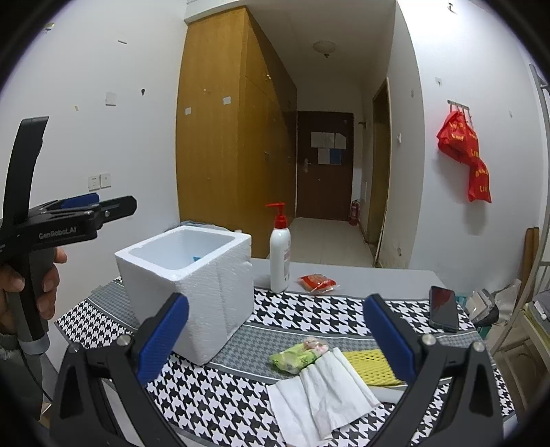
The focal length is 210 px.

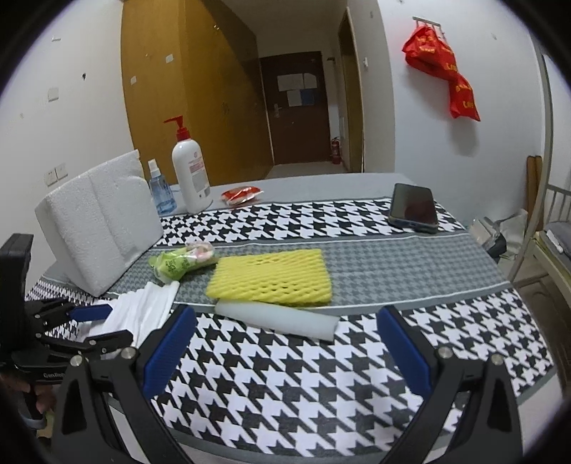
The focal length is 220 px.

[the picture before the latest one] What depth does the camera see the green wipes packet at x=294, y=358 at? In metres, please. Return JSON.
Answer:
{"answer_m": 0.26}
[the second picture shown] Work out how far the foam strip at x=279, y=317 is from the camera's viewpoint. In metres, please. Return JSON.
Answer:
{"answer_m": 0.17}
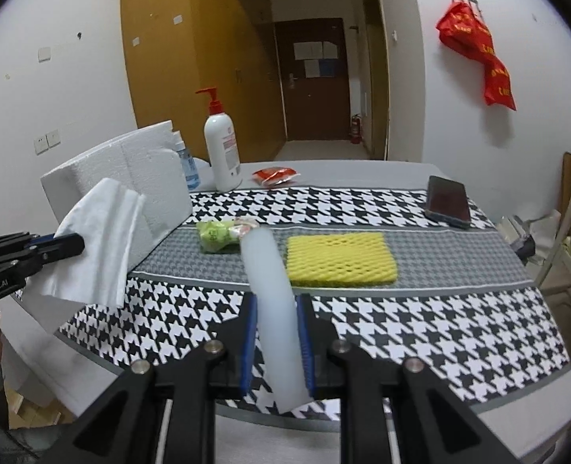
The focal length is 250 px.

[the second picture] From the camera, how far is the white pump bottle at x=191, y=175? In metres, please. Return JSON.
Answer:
{"answer_m": 0.37}
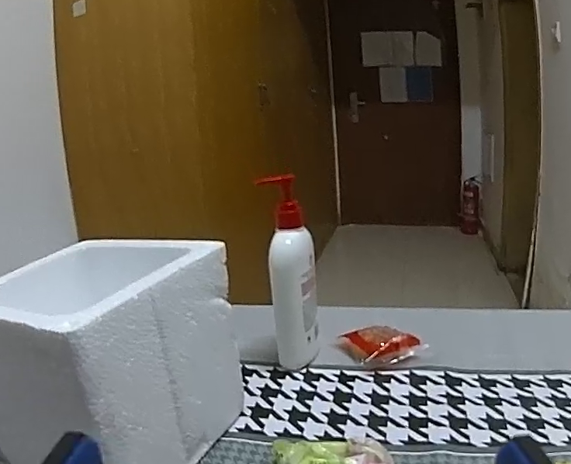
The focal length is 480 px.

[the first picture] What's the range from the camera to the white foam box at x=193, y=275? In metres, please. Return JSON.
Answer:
{"answer_m": 0.23}
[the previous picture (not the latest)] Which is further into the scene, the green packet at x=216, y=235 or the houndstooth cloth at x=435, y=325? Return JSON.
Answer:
{"answer": "green packet"}
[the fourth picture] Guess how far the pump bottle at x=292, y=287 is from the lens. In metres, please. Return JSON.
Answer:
{"answer_m": 0.46}
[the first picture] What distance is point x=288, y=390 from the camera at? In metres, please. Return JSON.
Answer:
{"answer_m": 0.23}
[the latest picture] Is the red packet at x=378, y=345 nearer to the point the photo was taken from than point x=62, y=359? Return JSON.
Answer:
{"answer": false}
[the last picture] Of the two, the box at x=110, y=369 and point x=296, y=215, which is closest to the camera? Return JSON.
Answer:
{"answer": "box at x=110, y=369"}
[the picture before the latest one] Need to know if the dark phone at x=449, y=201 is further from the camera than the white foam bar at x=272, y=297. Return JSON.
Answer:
{"answer": true}
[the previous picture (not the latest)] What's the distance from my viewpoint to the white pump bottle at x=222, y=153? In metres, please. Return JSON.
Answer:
{"answer_m": 0.41}
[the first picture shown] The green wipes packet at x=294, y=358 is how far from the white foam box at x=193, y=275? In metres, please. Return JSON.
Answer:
{"answer_m": 0.18}
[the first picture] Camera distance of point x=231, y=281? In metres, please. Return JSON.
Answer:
{"answer_m": 0.31}
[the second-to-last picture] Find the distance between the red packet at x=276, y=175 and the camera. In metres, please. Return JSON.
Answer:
{"answer_m": 0.43}
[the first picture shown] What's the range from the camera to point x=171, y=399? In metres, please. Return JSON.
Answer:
{"answer_m": 0.20}
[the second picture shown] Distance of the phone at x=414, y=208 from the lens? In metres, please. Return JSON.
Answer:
{"answer_m": 0.29}
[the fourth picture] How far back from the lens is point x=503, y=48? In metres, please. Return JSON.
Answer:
{"answer_m": 2.44}
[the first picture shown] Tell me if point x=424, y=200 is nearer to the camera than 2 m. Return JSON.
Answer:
{"answer": true}
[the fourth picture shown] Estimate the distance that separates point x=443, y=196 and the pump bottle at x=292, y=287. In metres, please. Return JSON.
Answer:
{"answer_m": 3.62}
